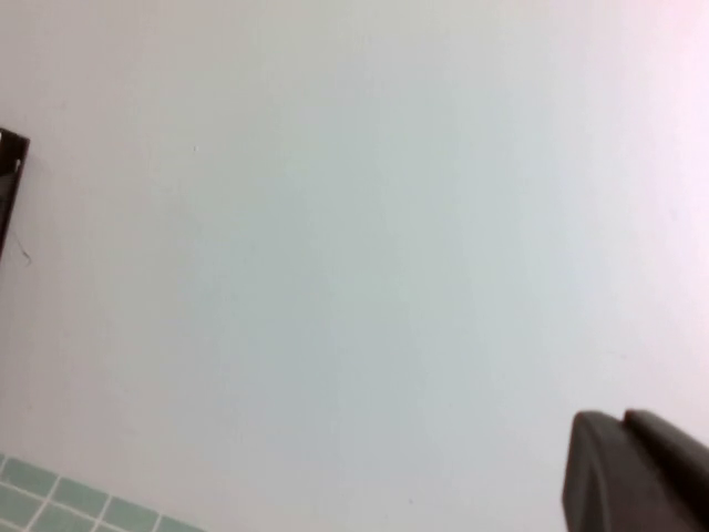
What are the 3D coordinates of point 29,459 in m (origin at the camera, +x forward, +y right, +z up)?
(0.621, -0.291, -0.171)

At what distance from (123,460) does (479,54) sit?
0.460m

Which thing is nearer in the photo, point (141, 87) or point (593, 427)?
point (593, 427)

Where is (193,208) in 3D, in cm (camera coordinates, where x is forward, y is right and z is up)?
(52.2, -11.8, 5.1)

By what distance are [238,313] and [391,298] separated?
12.6 centimetres

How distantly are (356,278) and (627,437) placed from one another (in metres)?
0.431

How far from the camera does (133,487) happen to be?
62.4 centimetres

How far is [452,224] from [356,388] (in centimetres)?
16.5

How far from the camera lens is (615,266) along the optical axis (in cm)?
50.5

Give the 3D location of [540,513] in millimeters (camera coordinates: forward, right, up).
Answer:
(595, 171, -211)

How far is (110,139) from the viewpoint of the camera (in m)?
0.510

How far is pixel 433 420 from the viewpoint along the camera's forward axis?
57.1 centimetres

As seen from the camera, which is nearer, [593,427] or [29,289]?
[593,427]

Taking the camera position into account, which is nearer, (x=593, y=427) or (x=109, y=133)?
(x=593, y=427)

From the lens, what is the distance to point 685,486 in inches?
3.47

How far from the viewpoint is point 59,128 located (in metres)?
0.510

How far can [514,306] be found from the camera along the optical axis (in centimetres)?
52.4

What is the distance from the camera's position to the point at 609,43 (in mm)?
444

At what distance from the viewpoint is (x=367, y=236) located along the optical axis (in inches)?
20.30

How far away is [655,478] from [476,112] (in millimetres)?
409

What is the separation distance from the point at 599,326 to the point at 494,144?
16.9 cm
